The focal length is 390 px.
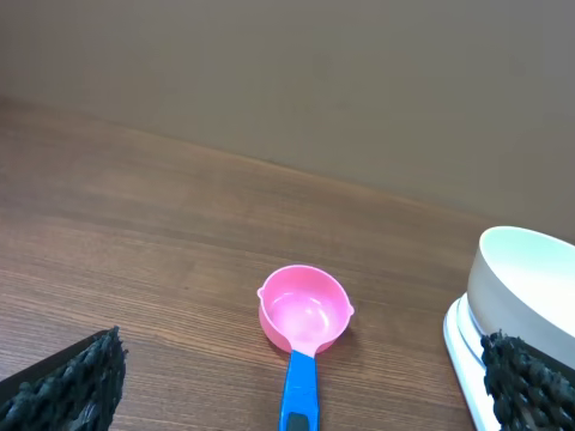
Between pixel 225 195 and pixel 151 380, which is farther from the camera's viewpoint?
pixel 225 195

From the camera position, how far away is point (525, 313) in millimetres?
256

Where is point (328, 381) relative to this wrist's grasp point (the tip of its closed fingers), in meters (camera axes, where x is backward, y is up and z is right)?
(-0.197, -0.092, 0.026)

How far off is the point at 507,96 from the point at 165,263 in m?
0.51

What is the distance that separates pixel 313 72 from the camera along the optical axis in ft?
1.82

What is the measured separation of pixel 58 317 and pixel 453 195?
1.844ft

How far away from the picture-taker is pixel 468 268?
481mm

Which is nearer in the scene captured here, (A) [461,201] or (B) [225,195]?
(B) [225,195]

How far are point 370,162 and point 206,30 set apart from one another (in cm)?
30.5

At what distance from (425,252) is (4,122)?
577 millimetres

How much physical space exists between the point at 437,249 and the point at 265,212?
0.23 m

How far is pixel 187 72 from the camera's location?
573 millimetres

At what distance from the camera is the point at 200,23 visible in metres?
0.54

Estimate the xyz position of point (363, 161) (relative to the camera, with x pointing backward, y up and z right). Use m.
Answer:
(-0.611, 0.086, 0.121)

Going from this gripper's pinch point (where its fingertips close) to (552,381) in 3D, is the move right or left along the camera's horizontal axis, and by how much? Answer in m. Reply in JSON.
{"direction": "right", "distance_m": 0.046}

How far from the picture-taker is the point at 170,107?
0.60m

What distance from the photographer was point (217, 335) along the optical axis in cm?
30.8

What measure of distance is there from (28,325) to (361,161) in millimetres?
474

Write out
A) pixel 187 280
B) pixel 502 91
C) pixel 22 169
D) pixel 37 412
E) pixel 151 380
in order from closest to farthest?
pixel 37 412 < pixel 151 380 < pixel 187 280 < pixel 22 169 < pixel 502 91

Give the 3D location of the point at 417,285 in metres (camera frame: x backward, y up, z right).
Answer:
(-0.424, -0.078, 0.145)

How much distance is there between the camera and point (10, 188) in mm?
411

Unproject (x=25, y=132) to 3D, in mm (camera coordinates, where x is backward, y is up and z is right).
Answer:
(-523, 108, -338)

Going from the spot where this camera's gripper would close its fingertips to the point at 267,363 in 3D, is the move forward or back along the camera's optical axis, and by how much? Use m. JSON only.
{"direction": "forward", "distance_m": 0.200}

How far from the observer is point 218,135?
2.020 ft

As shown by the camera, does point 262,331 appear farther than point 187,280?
No

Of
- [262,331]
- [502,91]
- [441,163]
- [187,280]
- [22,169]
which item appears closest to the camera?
[262,331]

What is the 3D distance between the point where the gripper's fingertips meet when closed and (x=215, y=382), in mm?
203
